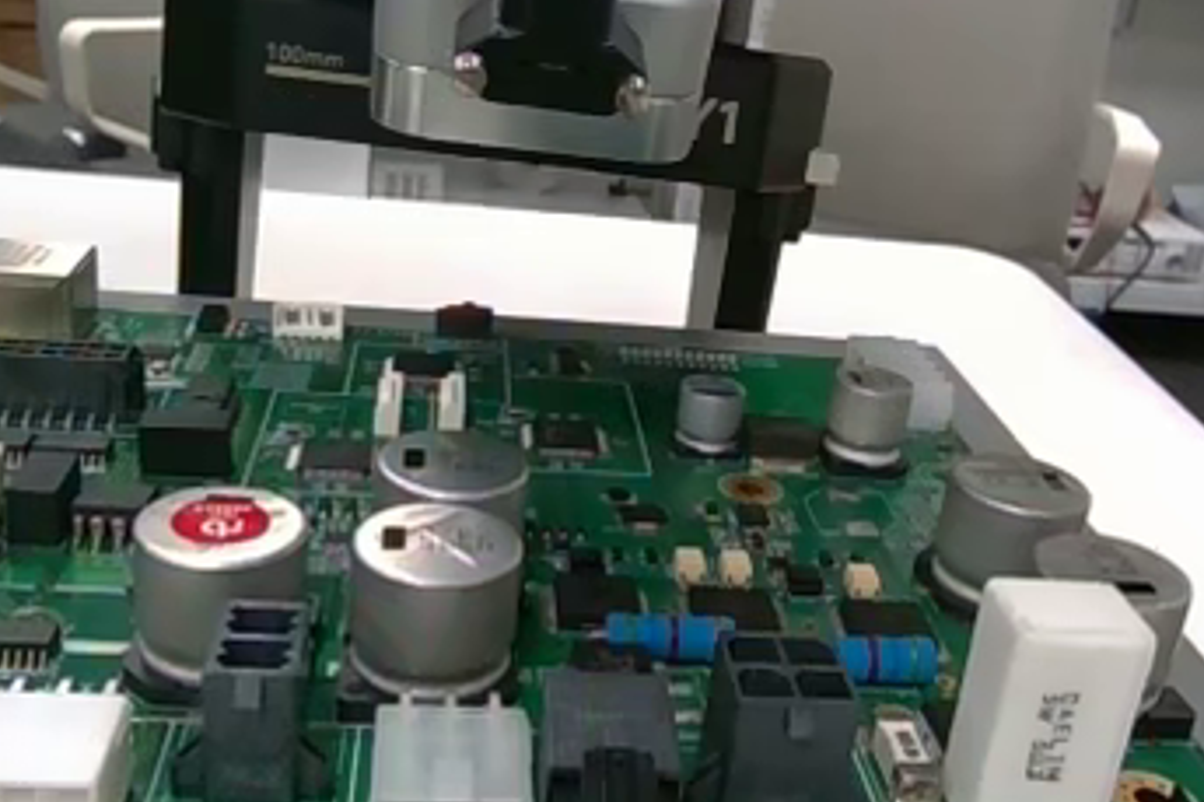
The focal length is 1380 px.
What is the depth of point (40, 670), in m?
0.146
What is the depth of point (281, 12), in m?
0.219
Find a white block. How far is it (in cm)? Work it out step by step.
Location: (1041, 702)
Edge pixels: (960, 698), (1127, 736)
Apparent span = sqrt((1127 - 960)**2 + (736 - 698)**2) = 171 px
Actual span ~ 1.6 cm
Distance from the camera = focal length * actual span / apparent span = 1380 * 1.6 / 171 = 12.9 cm
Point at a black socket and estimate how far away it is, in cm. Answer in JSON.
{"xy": [614, 723], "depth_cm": 13.0}
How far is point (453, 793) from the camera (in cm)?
12.1
